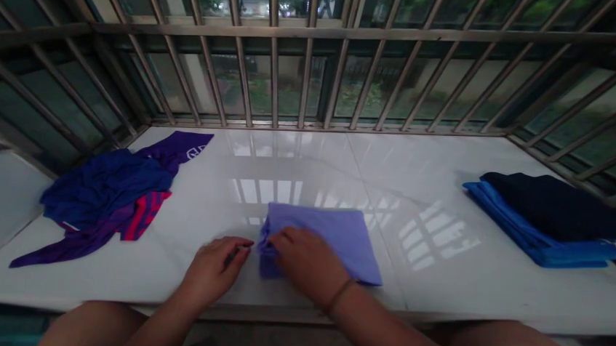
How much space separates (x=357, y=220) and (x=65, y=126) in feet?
2.594

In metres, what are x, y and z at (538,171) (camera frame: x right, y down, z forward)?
(0.745, -0.016, 0.825)

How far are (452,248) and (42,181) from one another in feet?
6.394

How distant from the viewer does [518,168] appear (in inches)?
32.03

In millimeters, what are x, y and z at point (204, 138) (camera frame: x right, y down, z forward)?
(-381, -168, 783)

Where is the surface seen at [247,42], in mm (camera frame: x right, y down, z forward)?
(-175, -500, 579)

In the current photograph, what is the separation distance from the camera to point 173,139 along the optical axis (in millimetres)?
746

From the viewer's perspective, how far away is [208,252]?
1.424 ft

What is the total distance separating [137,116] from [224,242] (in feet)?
2.377

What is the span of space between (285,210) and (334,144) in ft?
1.823

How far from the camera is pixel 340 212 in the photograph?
55.1cm

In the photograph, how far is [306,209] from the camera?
532mm

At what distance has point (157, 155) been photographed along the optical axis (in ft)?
2.214

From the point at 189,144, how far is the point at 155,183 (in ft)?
0.776

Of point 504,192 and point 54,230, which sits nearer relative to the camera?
point 54,230

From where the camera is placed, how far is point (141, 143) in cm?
73.0

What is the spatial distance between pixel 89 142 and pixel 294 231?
701 millimetres

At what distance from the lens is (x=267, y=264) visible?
0.472 meters

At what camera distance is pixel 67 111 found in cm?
50.0
